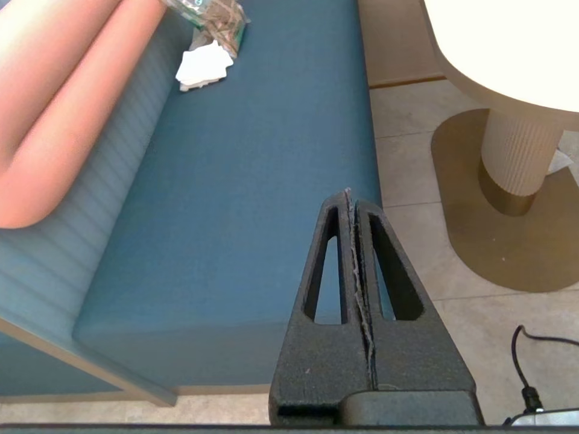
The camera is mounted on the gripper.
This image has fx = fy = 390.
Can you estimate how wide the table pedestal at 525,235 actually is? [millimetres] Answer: approximately 411 millimetres
